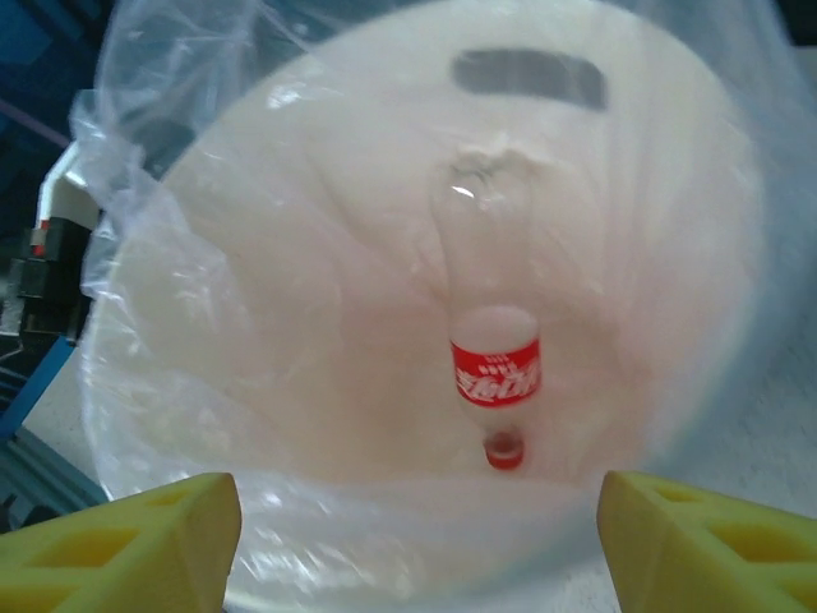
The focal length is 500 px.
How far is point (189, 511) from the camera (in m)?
0.07
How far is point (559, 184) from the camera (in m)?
0.30
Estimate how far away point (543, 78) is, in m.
0.24
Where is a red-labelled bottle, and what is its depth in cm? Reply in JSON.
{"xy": [480, 194], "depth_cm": 31.8}
